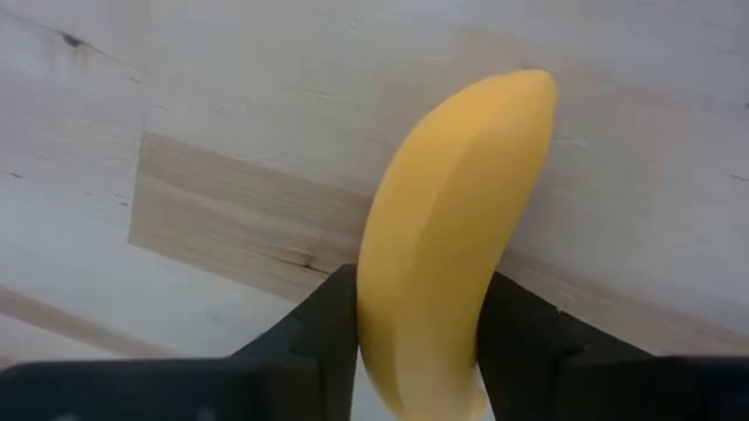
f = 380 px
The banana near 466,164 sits 45mm from the gripper's fingertips.
